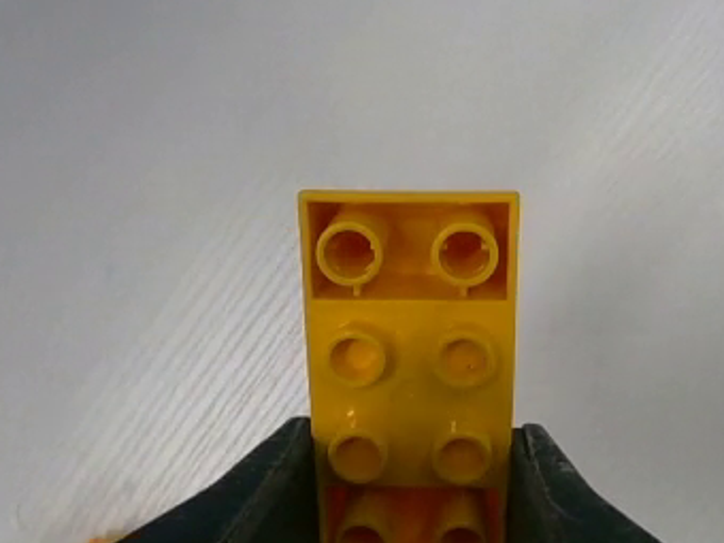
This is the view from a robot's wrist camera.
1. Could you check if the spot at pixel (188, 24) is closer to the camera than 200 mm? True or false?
false
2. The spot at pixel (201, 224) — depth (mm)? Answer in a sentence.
The spot at pixel (201, 224) sits 280 mm from the camera.
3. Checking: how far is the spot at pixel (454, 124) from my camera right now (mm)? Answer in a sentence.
Relative to the camera, the spot at pixel (454, 124) sits at a depth of 271 mm.
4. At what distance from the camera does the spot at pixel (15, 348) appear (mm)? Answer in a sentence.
The camera is separated from the spot at pixel (15, 348) by 286 mm.
